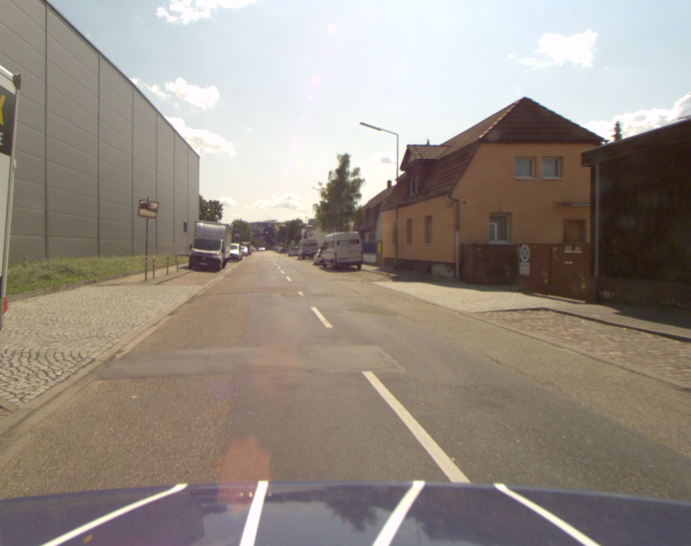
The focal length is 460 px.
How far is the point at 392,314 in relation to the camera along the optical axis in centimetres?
1093

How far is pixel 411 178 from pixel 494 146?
6.94 meters

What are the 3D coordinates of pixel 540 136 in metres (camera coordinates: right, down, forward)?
(8.29, -6.05, 21.93)

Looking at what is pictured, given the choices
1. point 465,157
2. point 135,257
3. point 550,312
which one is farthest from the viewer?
point 135,257

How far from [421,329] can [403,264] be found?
20.6 m

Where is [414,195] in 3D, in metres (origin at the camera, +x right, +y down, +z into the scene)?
(3.56, -4.31, 26.44)

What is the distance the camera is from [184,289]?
16.7 metres

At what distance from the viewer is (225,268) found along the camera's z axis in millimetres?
32654

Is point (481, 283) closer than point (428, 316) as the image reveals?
No

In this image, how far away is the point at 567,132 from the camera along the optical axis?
22.2m

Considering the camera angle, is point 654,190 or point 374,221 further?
point 374,221

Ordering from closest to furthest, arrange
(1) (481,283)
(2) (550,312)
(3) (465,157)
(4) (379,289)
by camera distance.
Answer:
1. (2) (550,312)
2. (4) (379,289)
3. (1) (481,283)
4. (3) (465,157)

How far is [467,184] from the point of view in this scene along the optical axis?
21.8 metres

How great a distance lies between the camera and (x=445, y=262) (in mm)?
23192

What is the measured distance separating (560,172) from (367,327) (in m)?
17.4

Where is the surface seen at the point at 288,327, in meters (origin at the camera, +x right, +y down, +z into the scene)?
(-1.13, 1.03, 8.66)

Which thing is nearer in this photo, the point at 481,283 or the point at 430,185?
the point at 481,283

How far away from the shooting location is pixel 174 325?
956 centimetres

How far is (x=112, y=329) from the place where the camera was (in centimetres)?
862

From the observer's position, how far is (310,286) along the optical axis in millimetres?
17156

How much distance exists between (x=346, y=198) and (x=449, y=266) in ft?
115

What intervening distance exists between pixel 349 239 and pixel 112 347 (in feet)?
81.5

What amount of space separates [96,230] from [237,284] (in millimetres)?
7916
